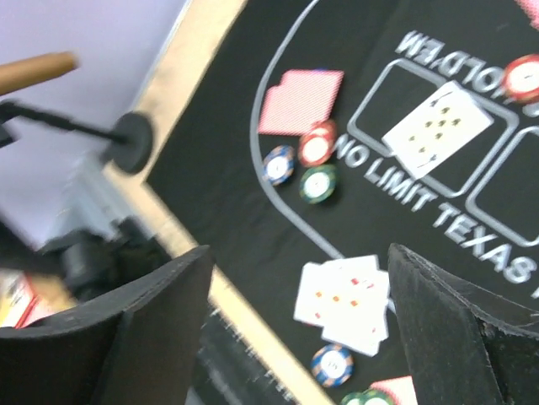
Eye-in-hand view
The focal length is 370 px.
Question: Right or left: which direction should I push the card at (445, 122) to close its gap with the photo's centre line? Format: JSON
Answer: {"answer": "left"}

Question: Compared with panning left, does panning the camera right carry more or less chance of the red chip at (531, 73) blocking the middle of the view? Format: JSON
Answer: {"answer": "more"}

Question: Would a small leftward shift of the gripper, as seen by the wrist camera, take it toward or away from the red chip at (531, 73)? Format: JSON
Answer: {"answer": "away from"}

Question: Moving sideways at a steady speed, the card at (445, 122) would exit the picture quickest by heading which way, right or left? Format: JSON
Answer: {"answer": "right"}

